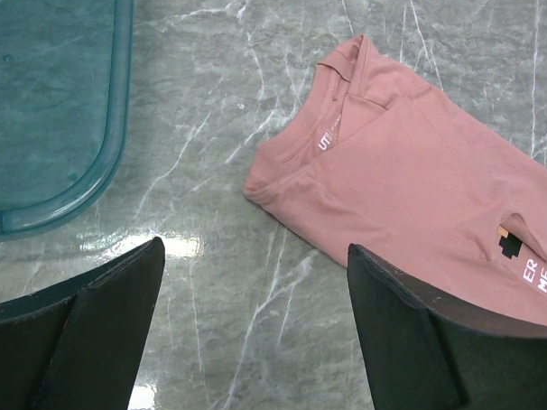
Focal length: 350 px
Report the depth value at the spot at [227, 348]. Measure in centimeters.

Estimated at 31.9 centimeters.

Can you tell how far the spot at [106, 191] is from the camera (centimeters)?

Around 32.8 centimeters.

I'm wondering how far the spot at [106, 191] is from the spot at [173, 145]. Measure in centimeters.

Estimated: 7.7 centimeters.

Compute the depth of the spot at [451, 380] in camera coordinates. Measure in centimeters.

It's 6.5 centimeters away.

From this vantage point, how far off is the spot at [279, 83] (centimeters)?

39.4 centimeters from the camera.

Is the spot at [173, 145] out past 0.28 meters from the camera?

yes

